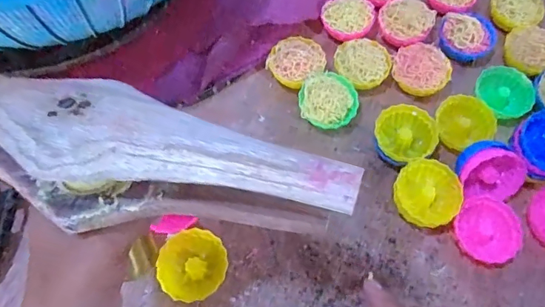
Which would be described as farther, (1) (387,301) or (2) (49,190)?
(1) (387,301)

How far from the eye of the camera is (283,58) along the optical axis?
47.7cm

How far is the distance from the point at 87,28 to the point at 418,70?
1.065 feet

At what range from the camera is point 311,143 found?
0.465 metres

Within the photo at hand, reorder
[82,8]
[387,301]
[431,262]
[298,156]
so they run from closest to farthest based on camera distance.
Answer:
[298,156] → [387,301] → [82,8] → [431,262]

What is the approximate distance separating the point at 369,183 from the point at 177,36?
10.28 inches

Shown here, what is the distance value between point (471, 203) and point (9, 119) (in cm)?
38.2

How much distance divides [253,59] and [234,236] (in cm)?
19.7

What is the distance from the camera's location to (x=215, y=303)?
1.326 feet

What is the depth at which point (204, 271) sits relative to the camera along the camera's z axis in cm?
41.0

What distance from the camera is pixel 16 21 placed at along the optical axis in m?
0.364

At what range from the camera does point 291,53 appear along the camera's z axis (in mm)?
475

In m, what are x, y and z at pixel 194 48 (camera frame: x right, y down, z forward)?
(-0.085, -0.115, 0.493)

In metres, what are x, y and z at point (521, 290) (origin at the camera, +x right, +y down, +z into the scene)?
(0.233, 0.128, 0.404)

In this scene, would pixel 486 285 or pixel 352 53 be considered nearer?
pixel 486 285

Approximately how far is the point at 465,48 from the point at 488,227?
196 millimetres

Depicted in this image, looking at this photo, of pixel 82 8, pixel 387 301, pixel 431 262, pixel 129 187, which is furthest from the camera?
pixel 431 262

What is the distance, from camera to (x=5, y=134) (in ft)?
0.739

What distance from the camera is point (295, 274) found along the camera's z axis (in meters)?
0.413

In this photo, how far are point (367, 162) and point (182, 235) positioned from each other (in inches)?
7.77

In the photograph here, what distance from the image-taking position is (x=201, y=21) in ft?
1.611

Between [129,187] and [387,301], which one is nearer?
[129,187]

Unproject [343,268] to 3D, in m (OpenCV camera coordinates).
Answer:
(0.066, 0.107, 0.414)
